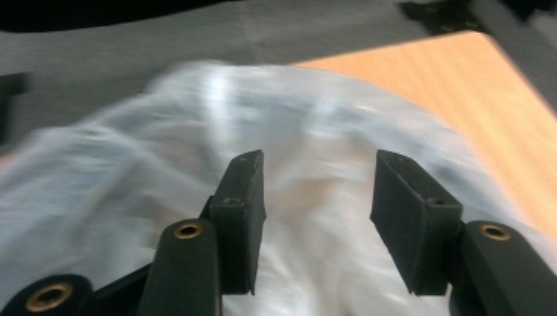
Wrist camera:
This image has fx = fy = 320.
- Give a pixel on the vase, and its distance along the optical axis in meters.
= Can't see any vase.
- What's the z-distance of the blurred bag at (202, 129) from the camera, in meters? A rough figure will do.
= 0.15
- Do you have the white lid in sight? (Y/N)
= N.
